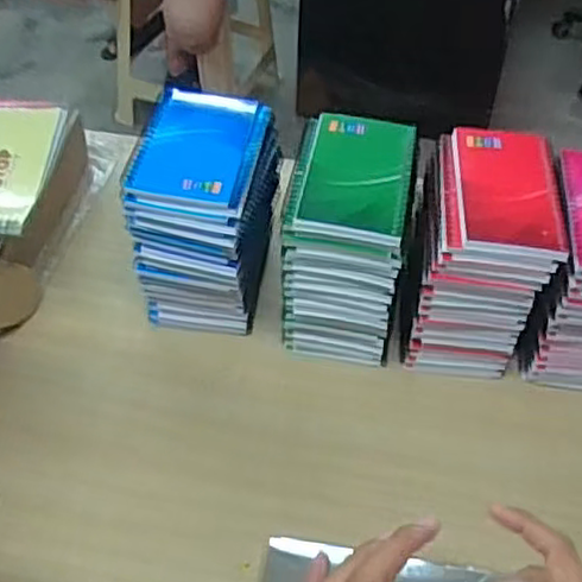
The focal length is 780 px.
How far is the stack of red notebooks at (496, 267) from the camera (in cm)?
67.7
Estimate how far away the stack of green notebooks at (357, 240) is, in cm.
67.4
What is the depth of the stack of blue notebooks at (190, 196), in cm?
67.9
